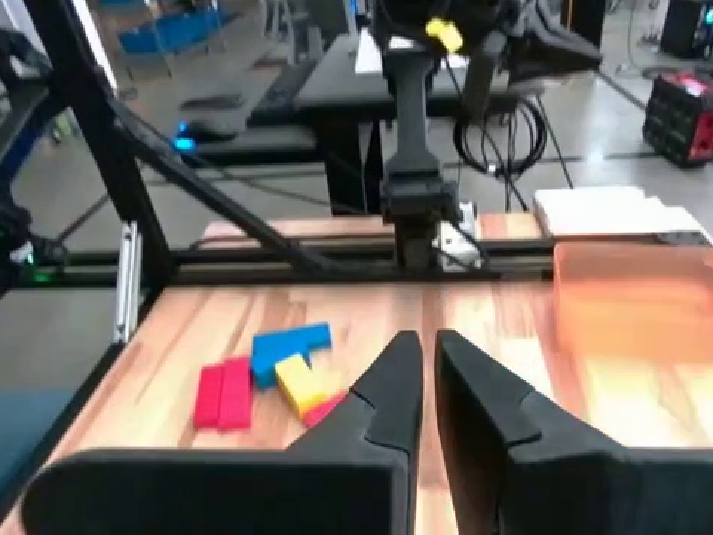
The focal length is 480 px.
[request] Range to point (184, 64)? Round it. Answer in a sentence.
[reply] That's 15 feet.
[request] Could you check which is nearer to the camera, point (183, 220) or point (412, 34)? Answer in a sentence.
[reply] Point (412, 34) is nearer.
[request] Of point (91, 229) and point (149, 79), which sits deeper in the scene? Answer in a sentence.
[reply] Point (149, 79) is further away.
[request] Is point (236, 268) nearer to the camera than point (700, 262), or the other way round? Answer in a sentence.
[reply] Pretty sure it's point (700, 262).
